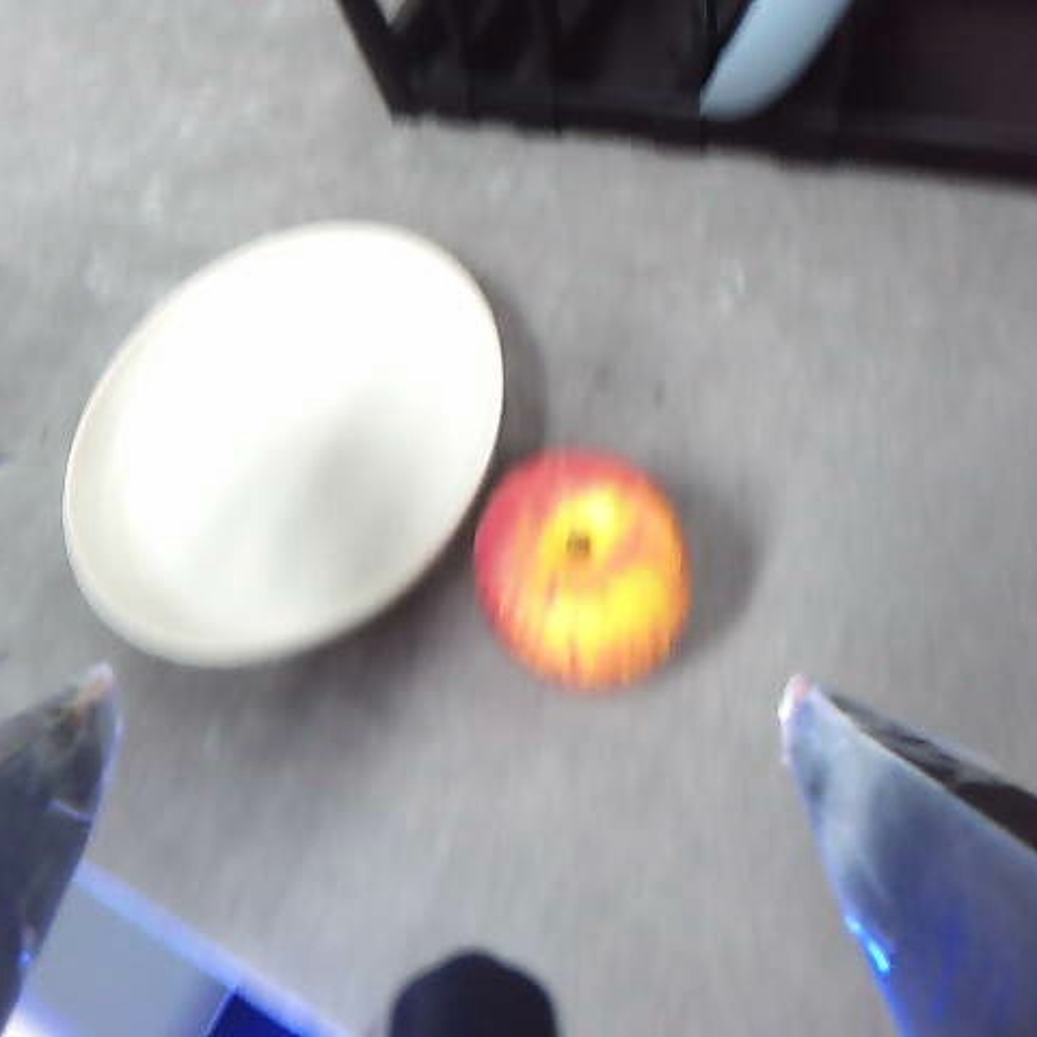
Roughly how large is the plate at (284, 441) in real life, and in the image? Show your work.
True size ≈ 20.8 cm
Edges: (135, 643), (433, 245)
Size in the image = √((433 − 135)² + (643 − 245)²) = 497 px
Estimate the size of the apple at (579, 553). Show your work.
True size ≈ 7.8 cm
Edges: (562, 449), (602, 688)
Size in the image = √((602 − 562)² + (688 − 449)²) = 242 px
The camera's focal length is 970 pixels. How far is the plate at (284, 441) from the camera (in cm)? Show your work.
Depth = focal length × true size ÷ size in the image = 970 × 20.8 ÷ 497 = 40.6 cm
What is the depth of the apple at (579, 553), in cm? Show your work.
Depth = focal length × true size ÷ size in the image = 970 × 7.8 ÷ 242 = 31.3 cm
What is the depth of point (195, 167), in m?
0.54
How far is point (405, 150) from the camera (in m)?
0.49
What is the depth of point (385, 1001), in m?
0.32
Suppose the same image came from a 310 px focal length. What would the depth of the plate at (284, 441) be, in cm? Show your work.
Depth = focal length × true size ÷ size in the image = 310 × 20.8 ÷ 497 = 13.0 cm
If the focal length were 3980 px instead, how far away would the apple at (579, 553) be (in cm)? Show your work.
Depth = focal length × true size ÷ size in the image = 3980 × 7.8 ÷ 242 = 128.3 cm
